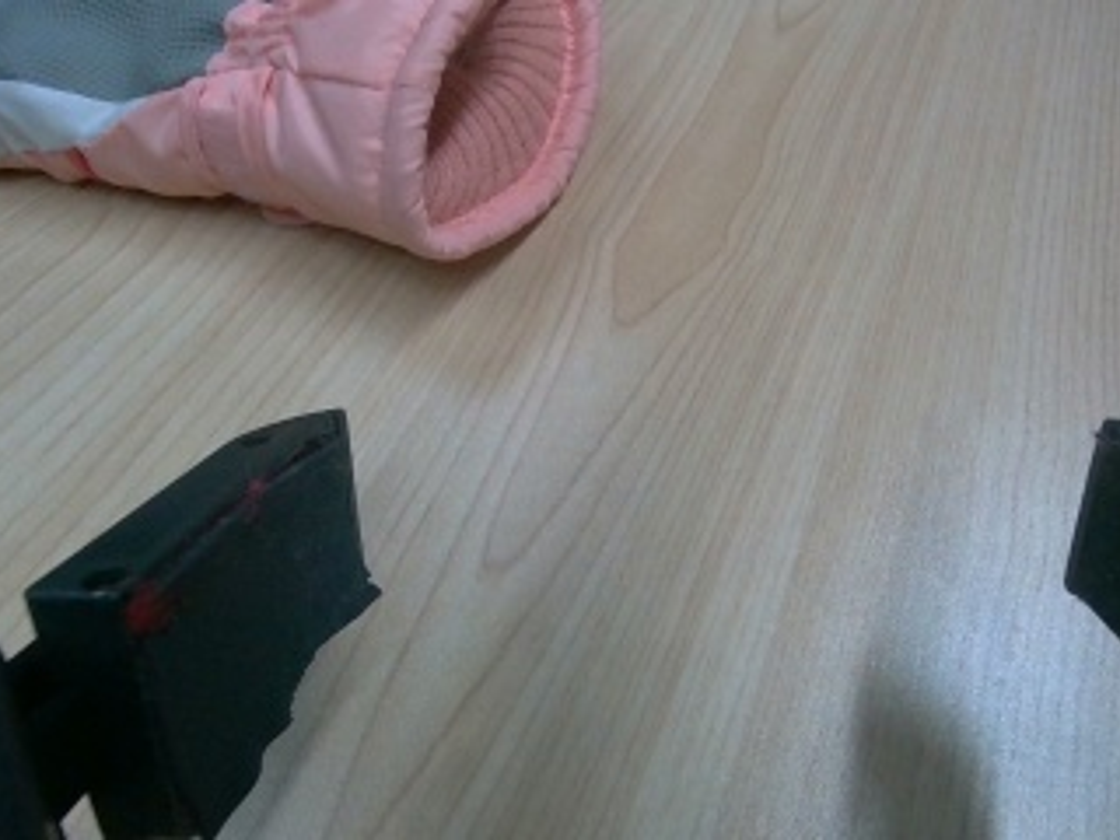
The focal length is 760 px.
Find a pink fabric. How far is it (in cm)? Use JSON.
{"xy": [383, 113], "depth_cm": 13.8}
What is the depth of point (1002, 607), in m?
0.123
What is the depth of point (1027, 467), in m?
0.139
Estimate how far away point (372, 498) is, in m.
0.136
